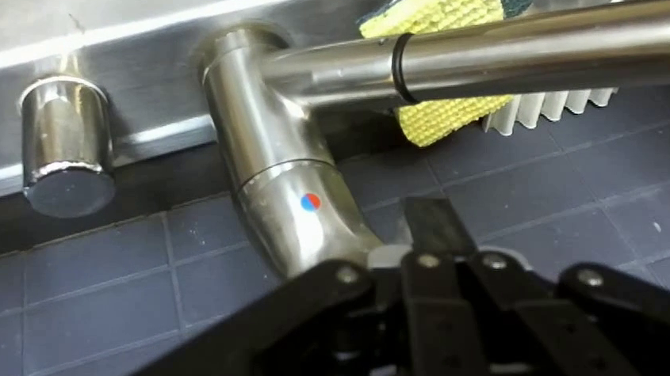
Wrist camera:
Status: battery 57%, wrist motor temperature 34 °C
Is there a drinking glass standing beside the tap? No, there isn't.
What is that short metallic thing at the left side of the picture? It's a short, shiny metal cylinder with a flat end, mounted at the sink's edge.
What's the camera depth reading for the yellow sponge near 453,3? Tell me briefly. Roughly 0.297 metres from the viewpoint.
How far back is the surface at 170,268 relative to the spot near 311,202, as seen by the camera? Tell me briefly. It's 0.145 metres farther away.
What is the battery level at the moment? The battery is at 57%.
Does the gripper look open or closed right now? It's hard to tell from this view.
